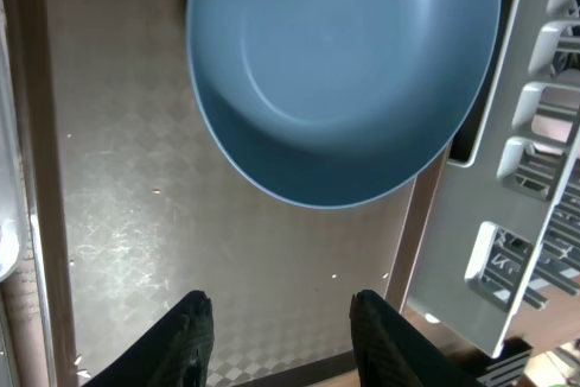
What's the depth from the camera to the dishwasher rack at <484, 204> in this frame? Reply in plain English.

Close to 30.6 centimetres.

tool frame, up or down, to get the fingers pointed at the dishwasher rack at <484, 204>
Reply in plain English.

The gripper should go down.

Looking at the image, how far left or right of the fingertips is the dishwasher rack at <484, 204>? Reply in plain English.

Just about 16.5 centimetres right.

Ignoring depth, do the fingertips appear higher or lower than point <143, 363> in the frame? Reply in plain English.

The fingertips are higher in the frame.

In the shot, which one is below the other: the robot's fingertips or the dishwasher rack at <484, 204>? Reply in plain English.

The robot's fingertips appear below the dishwasher rack at <484, 204> in the shot.

